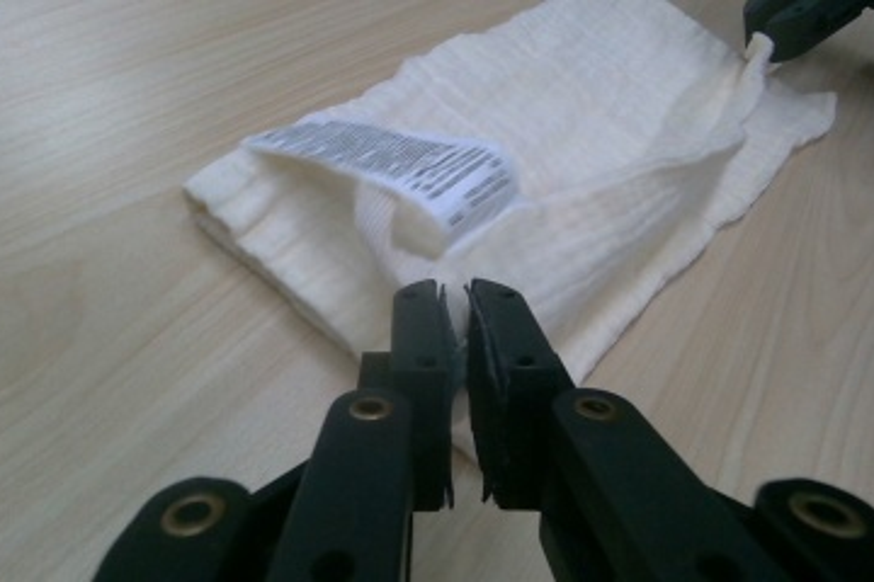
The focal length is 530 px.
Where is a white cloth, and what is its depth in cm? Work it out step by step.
Position in the image: (647, 127)
Endpoints: (411, 59), (652, 295)
Span in the image = sqrt((652 - 411)^2 + (295 - 59)^2) = 337 px
Real span ≈ 12.6 cm
Depth = focal length * real span / span in the image = 530 * 12.6 / 337 = 19.8 cm
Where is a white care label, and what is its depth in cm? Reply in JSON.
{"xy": [447, 173], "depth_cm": 11.8}
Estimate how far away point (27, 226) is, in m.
0.14
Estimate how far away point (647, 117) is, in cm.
22.3
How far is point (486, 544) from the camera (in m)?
0.12
